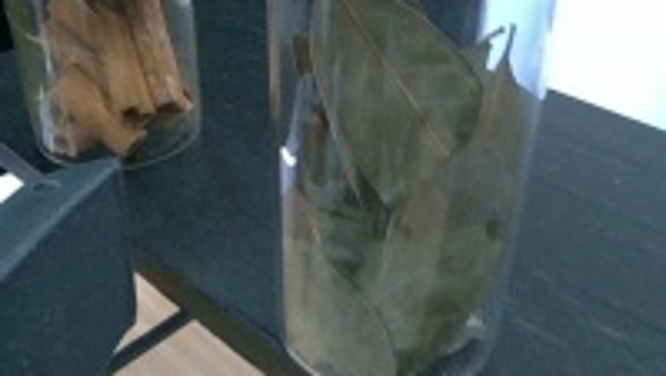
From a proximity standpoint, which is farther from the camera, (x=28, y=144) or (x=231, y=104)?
(x=231, y=104)

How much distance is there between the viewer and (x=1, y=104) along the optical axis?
1.022ft

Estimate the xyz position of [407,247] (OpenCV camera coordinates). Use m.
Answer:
(0.018, 0.014, 0.171)

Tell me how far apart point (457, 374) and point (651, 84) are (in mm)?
1712

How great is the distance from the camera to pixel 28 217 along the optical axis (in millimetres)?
81

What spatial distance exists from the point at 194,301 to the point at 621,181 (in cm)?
16.3

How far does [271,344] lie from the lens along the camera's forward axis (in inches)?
8.09

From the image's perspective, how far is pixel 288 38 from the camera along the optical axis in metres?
0.150

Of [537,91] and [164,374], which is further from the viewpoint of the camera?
[164,374]

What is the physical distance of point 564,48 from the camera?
1.828m

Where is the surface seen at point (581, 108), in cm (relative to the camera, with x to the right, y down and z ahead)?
(11.2, -3.6, 32.0)

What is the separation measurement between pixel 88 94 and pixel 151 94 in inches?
0.86

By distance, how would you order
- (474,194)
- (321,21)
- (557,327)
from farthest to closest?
1. (557,327)
2. (474,194)
3. (321,21)

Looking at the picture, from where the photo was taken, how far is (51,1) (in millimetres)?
238

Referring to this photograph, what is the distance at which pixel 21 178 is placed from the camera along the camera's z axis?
0.950 ft

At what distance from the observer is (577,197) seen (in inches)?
10.29

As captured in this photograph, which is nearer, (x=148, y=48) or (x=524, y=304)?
(x=524, y=304)

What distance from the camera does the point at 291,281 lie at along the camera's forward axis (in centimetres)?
18.7

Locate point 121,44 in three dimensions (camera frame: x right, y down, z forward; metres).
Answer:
(-0.073, -0.050, 0.253)

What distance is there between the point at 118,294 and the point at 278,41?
7.3 cm

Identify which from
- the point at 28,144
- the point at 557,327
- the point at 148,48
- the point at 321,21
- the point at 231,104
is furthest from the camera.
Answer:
the point at 231,104

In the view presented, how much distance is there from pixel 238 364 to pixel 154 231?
0.251 m

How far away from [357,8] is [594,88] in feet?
5.946
